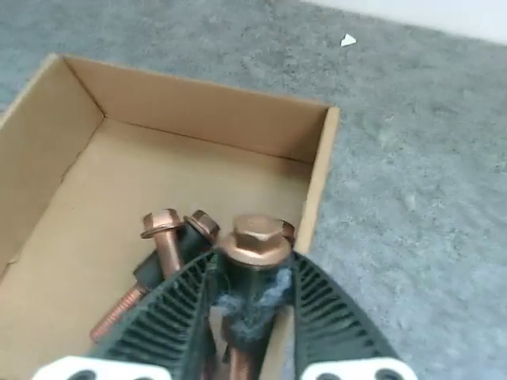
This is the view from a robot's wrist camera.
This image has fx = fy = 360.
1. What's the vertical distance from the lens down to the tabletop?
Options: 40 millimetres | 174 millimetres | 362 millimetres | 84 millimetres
174 millimetres
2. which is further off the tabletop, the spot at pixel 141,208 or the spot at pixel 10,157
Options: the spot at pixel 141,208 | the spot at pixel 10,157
the spot at pixel 10,157
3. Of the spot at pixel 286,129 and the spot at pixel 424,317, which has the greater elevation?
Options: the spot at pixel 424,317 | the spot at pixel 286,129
the spot at pixel 286,129
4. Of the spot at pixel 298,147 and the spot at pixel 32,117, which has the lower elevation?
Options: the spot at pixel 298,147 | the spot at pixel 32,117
the spot at pixel 298,147
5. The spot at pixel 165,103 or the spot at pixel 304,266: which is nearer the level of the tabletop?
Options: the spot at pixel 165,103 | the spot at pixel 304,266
the spot at pixel 165,103
